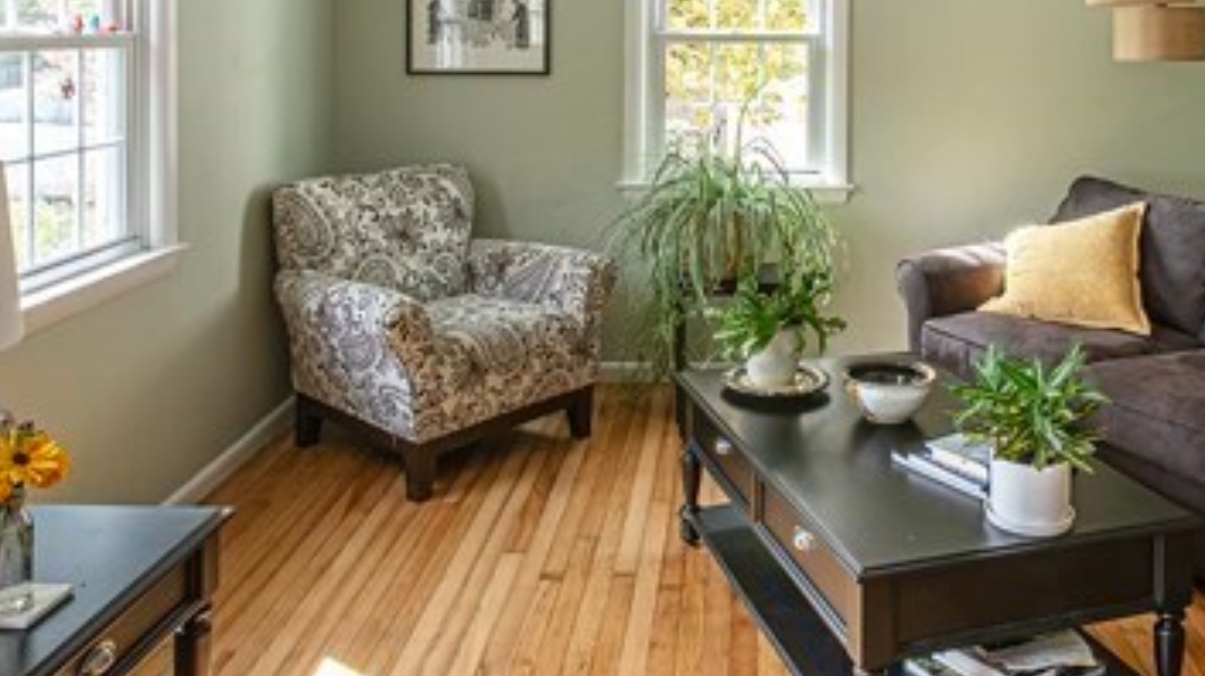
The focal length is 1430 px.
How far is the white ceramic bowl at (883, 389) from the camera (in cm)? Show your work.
Endpoints: (840, 377), (937, 377)
Physical size ~ 23.4 cm
Size in pixels = 937 - 840 = 97 px
Depth = focal length * physical size / size in pixels = 1430 * 23.4 / 97 = 345.0 cm
